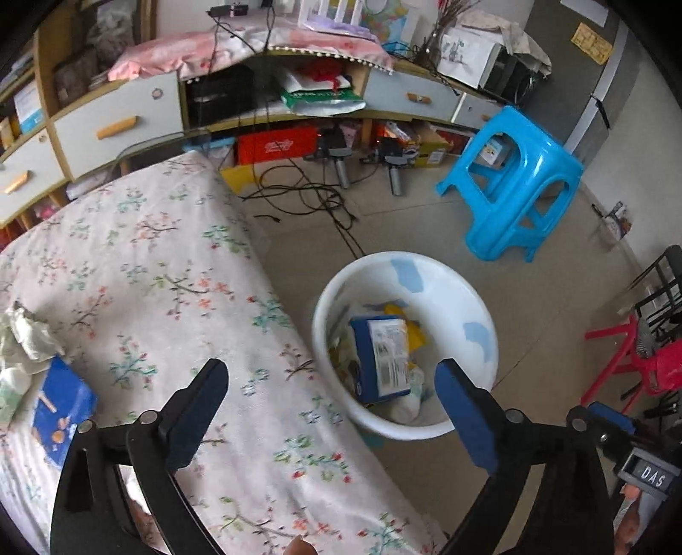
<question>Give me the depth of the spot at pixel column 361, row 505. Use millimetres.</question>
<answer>Around 133 millimetres.</answer>
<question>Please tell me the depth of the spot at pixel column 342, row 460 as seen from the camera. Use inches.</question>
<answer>Maybe 6 inches.</answer>
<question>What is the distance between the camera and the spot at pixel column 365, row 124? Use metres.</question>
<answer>0.83 metres, roughly.</answer>
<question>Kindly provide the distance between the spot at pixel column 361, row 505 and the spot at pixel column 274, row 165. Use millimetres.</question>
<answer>Around 893 millimetres, point to point.</answer>
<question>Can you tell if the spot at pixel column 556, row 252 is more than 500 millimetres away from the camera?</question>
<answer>yes</answer>
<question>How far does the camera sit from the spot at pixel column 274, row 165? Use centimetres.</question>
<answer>80 centimetres or so.</answer>
